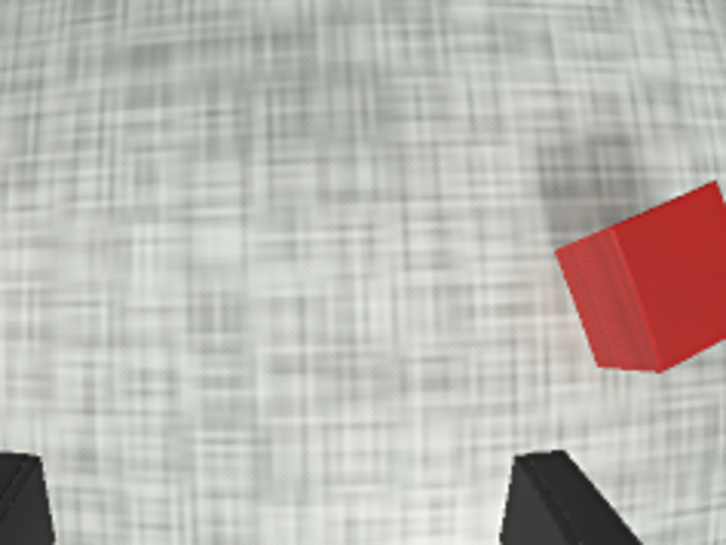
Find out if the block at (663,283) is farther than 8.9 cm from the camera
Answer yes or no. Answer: Yes.
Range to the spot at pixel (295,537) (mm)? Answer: Roughly 227 mm.
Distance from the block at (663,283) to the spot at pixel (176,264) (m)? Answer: Roughly 0.161 m.
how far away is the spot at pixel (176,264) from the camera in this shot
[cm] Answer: Roughly 23.5 cm.
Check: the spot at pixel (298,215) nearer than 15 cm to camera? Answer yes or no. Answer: No.
